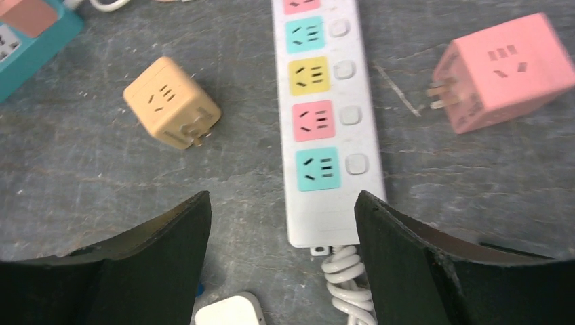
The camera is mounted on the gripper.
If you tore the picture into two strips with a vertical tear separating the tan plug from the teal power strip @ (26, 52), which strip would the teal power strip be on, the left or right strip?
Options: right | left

left

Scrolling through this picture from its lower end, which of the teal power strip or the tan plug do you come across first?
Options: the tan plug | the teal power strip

the tan plug

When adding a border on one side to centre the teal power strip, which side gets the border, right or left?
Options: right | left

left

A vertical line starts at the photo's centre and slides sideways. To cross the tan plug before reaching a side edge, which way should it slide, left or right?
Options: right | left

left

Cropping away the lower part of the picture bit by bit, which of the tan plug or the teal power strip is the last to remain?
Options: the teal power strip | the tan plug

the teal power strip

